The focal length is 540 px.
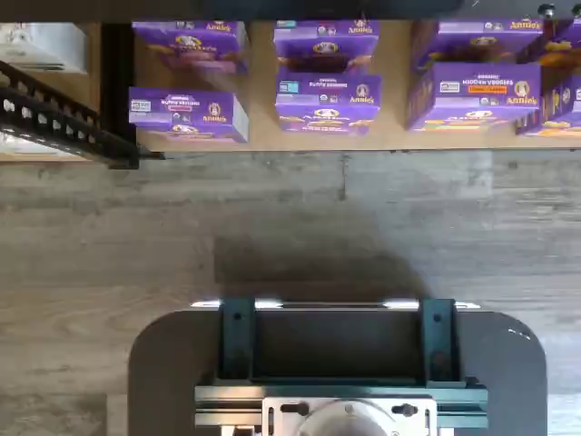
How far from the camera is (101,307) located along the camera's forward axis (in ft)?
3.368

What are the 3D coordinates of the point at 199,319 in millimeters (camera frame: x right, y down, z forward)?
(-122, 112, 675)

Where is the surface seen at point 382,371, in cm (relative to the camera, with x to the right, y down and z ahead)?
(10.3, 17.6, 67.1)

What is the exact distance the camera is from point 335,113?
2.496 ft

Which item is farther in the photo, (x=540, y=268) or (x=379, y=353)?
(x=540, y=268)

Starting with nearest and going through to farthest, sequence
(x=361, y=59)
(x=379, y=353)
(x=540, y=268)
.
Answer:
(x=379, y=353), (x=361, y=59), (x=540, y=268)

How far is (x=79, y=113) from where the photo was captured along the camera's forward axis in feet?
2.492

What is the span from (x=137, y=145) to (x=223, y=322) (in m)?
0.430

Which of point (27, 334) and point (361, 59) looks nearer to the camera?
point (361, 59)

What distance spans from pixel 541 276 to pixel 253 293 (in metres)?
0.525

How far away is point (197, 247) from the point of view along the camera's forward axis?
1.019 metres

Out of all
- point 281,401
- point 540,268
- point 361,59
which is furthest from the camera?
point 540,268

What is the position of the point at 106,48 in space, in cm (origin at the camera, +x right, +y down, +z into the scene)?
(-30.9, -28.9, 88.8)

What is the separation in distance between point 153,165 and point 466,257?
600 mm

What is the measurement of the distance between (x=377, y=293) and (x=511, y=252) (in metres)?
0.254

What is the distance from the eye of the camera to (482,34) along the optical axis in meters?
0.722

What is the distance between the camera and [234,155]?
1015mm

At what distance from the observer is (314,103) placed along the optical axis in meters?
0.729

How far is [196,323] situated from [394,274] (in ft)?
1.477

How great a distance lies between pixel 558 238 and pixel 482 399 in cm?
50.0

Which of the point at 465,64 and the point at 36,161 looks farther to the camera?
the point at 36,161

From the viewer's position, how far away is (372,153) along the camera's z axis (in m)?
1.005

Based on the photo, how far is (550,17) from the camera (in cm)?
33.3
